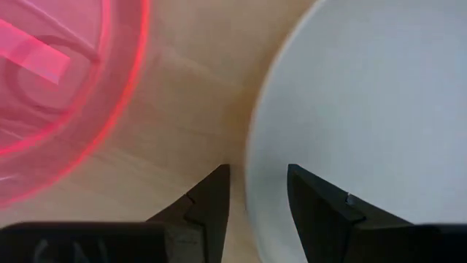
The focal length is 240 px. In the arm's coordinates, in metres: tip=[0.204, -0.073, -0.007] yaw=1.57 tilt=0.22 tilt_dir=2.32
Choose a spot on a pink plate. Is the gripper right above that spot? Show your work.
Pink plate: at (50, 80)
Going straight down, the gripper lands at: (256, 173)
Error right in the image ≈ -0.077 m
Error up in the image ≈ 0.041 m
Image right, in the arm's axes = (cos(yaw), sin(yaw)) = (cos(1.57), sin(1.57)) = (0.001, 1.000)
Image up, in the arm's axes = (-sin(yaw), cos(yaw)) = (-1.000, 0.001)
Move = error right × image right + error up × image up = -0.077 × (0.001, 1.000) + 0.041 × (-1.000, 0.001) = (-0.041, -0.077) m
Target = tip + move = (0.204, -0.073) + (-0.041, -0.077) = (0.163, -0.150) m
Distance to move = √((-0.041)² + (-0.077)²) = 0.087 m
Lined up (within 0.02 m)? 0.087 ≥ 0.02, so no
